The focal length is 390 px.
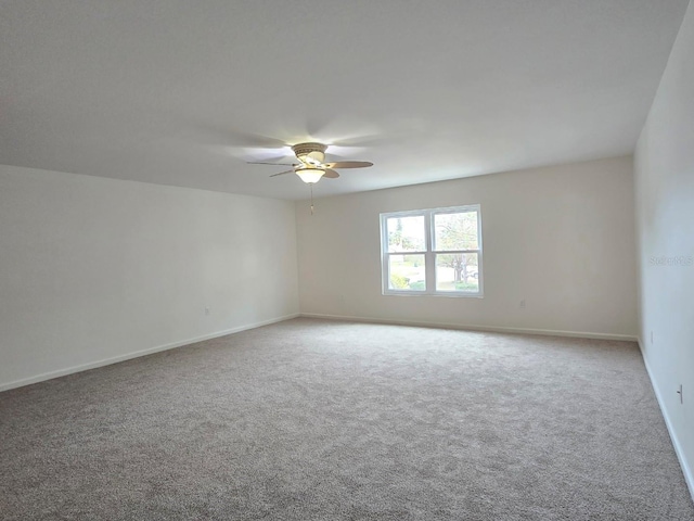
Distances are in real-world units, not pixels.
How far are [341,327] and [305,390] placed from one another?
112 inches

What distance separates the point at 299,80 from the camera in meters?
2.35

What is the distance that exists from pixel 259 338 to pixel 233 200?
7.50 ft

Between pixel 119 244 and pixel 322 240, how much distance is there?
3.40 metres

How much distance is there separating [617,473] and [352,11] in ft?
8.72

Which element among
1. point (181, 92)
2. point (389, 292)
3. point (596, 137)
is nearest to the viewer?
point (181, 92)

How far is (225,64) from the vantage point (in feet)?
6.94

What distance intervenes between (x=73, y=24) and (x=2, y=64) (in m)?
0.64

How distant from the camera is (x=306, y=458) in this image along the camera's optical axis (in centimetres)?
237

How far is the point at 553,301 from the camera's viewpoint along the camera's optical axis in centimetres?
523

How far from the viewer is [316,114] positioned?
290cm

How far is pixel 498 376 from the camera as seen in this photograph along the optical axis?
3727 mm

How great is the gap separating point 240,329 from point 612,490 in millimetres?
5397

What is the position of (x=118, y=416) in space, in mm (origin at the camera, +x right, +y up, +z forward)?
(-1828, -1246, 3131)

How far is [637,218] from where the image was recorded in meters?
4.31

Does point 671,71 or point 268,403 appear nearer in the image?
point 671,71

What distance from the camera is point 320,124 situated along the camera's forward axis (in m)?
3.12

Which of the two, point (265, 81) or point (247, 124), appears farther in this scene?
point (247, 124)

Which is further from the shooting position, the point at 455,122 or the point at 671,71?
the point at 455,122

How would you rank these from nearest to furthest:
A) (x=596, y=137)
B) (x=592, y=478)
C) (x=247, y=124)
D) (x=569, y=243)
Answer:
(x=592, y=478) < (x=247, y=124) < (x=596, y=137) < (x=569, y=243)

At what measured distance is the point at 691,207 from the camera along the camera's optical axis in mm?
1846

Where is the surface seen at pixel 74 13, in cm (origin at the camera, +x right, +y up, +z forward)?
(-114, 103, 163)

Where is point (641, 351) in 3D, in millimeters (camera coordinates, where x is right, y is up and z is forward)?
(3203, -985, 4254)
